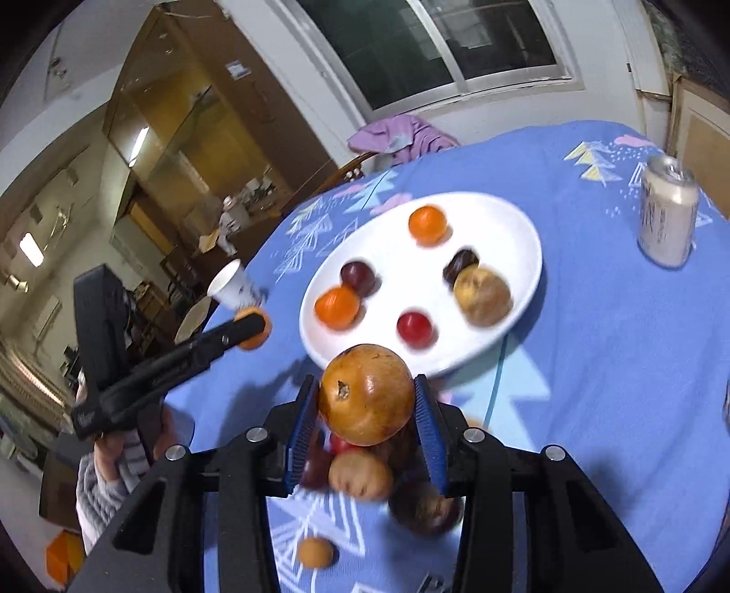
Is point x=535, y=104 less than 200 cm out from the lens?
yes
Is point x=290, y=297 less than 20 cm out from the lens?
no
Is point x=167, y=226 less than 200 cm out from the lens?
no
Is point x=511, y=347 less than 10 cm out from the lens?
no
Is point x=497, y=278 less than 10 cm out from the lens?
no
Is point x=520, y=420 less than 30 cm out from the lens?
yes
